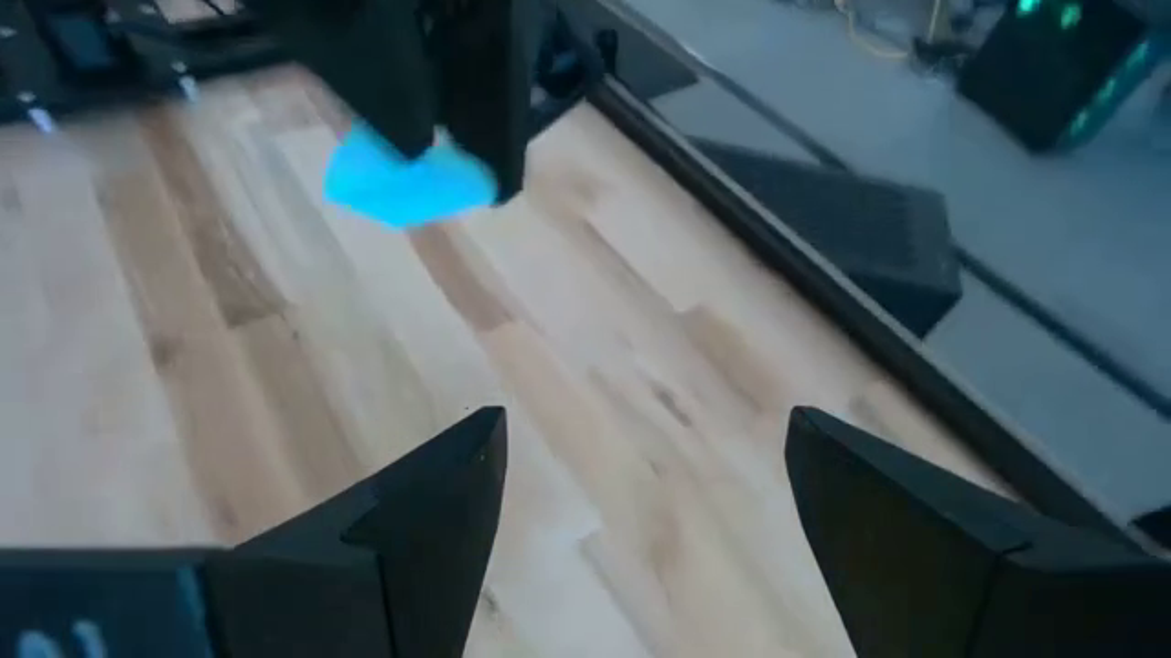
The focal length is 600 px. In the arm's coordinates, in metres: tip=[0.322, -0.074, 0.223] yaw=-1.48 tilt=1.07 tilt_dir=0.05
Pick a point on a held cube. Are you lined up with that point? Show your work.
Held cube: pixel (412, 181)
Where the gripper would land if it went straight down: below the picture
Gap right in the picture ≈ -0.058 m
Gap up in the picture ≈ 0.074 m
Picture right, in the arm's axes = (cos(yaw), sin(yaw)) = (cos(-1.48), sin(-1.48)) = (0.091, -0.996)
Picture up, in the arm's axes = (-sin(yaw), cos(yaw)) = (0.996, 0.091)
Move = gap right · picture right + gap up · picture up = -0.058 · (0.091, -0.996) + 0.074 · (0.996, 0.091) = (0.068, 0.065) m
Target = tip + move = (0.322, -0.074) + (0.068, 0.065) = (0.390, -0.009) m
Length of the move = √(0.068² + 0.065²) = 0.094 m
Lined up (within 0.02 m)? 0.094 ≥ 0.02, so no
